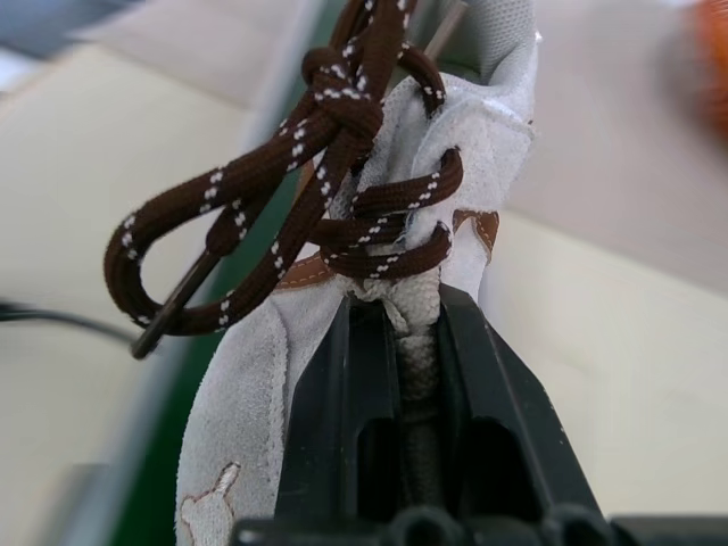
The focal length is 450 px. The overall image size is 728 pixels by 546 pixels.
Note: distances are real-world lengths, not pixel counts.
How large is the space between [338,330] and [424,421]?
0.020 m

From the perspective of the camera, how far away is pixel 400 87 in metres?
0.085

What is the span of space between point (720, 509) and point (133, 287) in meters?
0.224

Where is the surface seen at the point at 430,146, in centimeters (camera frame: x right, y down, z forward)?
(1.2, -2.3, 8.0)

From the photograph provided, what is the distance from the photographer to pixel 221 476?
0.296ft

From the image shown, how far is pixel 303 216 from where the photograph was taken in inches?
2.73

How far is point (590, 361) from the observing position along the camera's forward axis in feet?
0.673

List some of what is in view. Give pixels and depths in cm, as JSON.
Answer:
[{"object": "whitish shoe", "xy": [377, 228], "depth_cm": 7.7}]

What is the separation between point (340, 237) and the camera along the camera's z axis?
0.077 metres

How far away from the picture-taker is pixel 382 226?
0.078m

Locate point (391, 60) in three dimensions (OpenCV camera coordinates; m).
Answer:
(0.005, -0.034, 0.070)

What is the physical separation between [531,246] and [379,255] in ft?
0.608

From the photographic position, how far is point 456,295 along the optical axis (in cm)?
8.1

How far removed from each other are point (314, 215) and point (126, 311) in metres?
0.035

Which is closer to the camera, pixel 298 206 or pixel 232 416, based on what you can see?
pixel 298 206

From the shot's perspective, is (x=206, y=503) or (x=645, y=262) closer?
(x=206, y=503)

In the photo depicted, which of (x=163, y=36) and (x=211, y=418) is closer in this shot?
(x=211, y=418)

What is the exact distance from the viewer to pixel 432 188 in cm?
7.5
